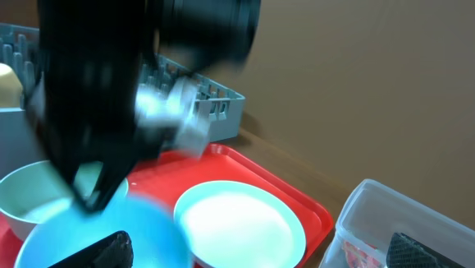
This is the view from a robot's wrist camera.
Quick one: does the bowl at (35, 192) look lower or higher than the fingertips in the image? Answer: higher
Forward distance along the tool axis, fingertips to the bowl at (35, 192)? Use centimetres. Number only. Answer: 18.1
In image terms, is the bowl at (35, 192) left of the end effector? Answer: yes
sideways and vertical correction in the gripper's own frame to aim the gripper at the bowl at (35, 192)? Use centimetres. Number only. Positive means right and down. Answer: (-26.0, 10.3)
